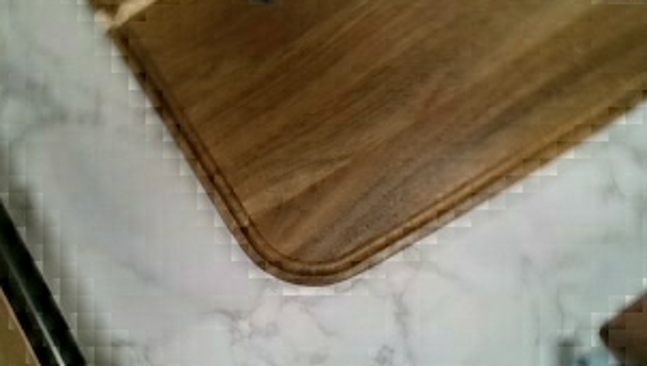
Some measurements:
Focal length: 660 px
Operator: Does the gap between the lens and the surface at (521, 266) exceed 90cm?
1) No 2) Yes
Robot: 1
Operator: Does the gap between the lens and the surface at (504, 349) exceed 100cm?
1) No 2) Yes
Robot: 1
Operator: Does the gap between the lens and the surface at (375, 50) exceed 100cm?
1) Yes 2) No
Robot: 2
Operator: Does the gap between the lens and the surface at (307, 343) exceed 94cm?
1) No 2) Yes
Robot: 1
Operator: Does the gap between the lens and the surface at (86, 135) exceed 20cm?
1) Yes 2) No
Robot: 1
